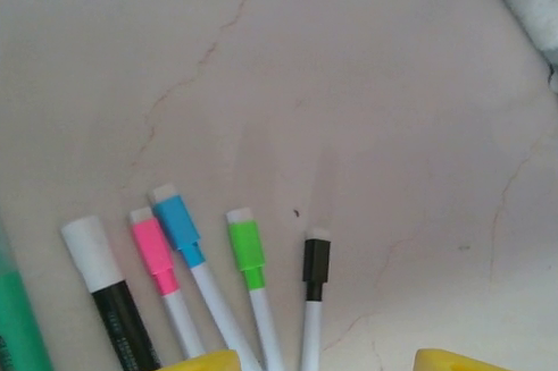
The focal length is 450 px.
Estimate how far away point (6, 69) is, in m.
0.19
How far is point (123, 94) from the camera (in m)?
0.22
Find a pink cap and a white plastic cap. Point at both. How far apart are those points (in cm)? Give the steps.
Pink cap: at (149, 235), depth ≈ 20.2 cm
White plastic cap: at (85, 237), depth ≈ 18.7 cm
Gap in the image plane ≈ 2.1 cm
Depth gap = 20.2 − 18.7 = 1.5 cm
Total distance = √(gap in the image plane² + depth gap²) = √(2.1² + 1.5²) = 2.6 cm
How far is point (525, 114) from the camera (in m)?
0.42
